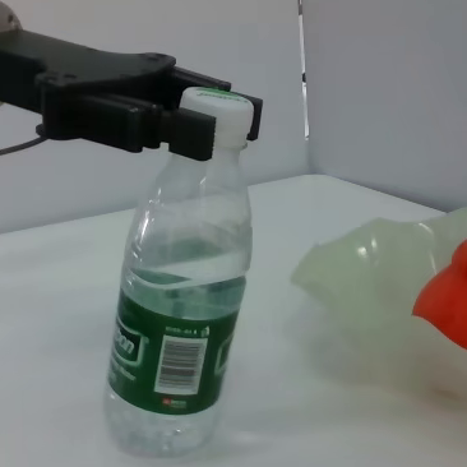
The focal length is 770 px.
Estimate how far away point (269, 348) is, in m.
0.505
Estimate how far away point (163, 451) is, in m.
0.400
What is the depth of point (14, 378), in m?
0.500
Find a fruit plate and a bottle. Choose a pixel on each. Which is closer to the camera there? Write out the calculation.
Fruit plate: pixel (368, 276), depth ≈ 52.2 cm
Bottle: pixel (186, 262), depth ≈ 34.0 cm
Compare the depths: 34.0 < 52.2
Closer to the camera: bottle
